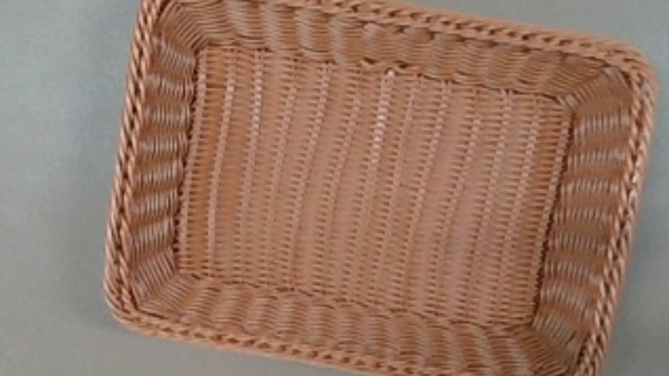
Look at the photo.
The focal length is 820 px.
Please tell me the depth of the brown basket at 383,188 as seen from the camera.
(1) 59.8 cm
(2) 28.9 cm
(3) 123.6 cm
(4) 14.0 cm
(1)
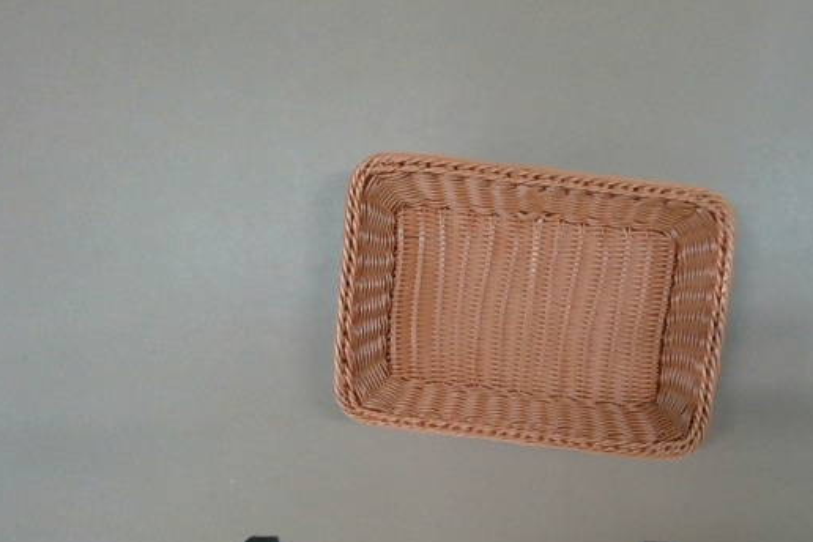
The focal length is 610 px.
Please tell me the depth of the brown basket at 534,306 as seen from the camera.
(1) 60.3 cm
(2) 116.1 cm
(1)
